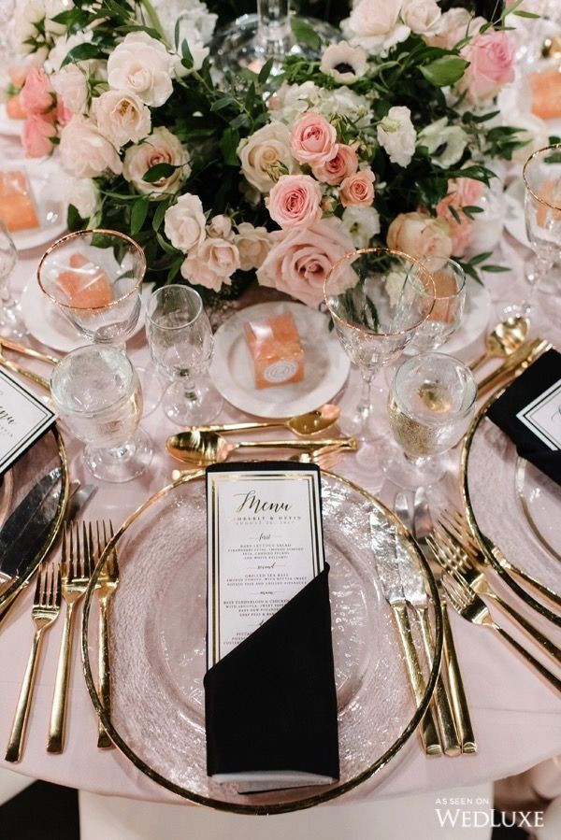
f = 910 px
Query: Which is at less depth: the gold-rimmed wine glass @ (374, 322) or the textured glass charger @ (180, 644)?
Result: the textured glass charger
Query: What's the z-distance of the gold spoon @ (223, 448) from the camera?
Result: 92.3 cm
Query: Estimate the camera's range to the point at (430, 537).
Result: 85.5 cm
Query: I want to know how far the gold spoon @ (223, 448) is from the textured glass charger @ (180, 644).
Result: 21.0 cm
